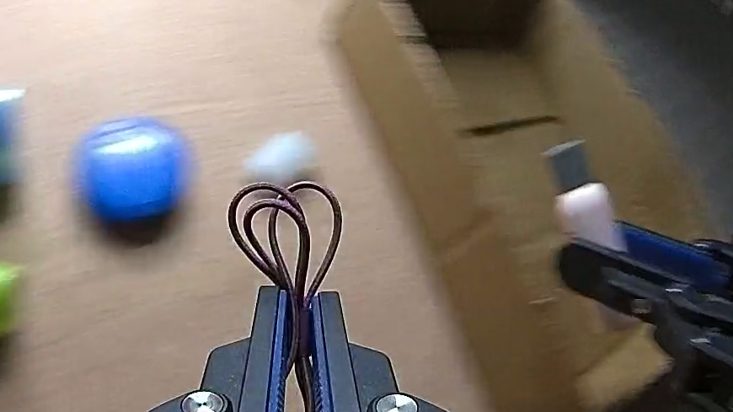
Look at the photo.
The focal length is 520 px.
1. how wide the blue lid at [133, 160] is? (Unit: cm) Use a full sentence.
The blue lid at [133, 160] is roughly 5 centimetres across.
2. The blue lid at [133, 160] and the cardboard box at [474, 65]: which one is nearer to the camera? Use a full sentence.
Depth-wise, of the blue lid at [133, 160] and the cardboard box at [474, 65], the nearer is the blue lid.
